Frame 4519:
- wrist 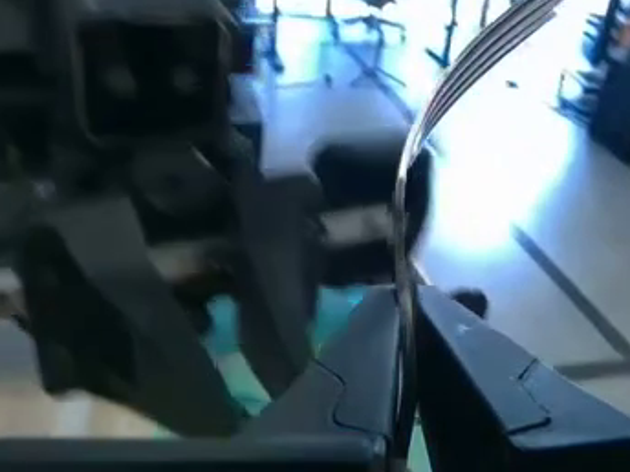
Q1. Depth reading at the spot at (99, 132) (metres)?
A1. 0.175

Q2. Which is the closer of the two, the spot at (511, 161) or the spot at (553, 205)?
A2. spot at (553, 205)

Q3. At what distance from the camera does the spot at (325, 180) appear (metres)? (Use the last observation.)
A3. 0.212

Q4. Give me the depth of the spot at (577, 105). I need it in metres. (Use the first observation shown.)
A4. 3.813

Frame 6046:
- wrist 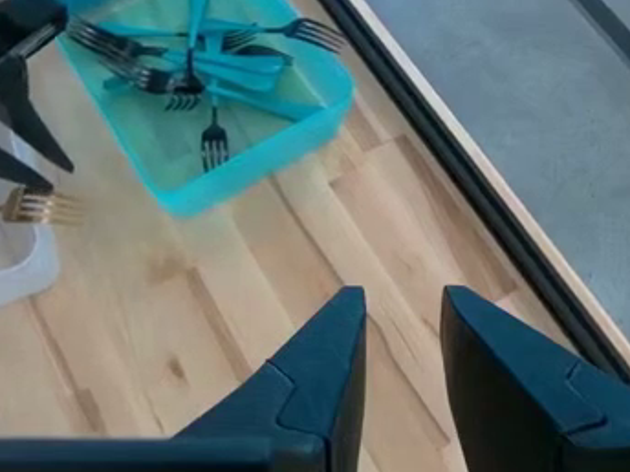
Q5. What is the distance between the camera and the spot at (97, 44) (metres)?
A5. 0.563

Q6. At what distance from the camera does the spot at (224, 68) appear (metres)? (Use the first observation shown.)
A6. 0.183

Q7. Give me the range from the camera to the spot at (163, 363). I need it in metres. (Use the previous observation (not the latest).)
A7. 0.138

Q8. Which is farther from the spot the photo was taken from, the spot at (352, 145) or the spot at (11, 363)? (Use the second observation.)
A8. spot at (352, 145)

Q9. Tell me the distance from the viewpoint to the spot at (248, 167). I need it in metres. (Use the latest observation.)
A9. 0.488

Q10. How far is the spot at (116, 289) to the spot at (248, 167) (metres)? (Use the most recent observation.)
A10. 0.142

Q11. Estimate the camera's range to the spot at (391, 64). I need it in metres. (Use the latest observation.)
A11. 0.559

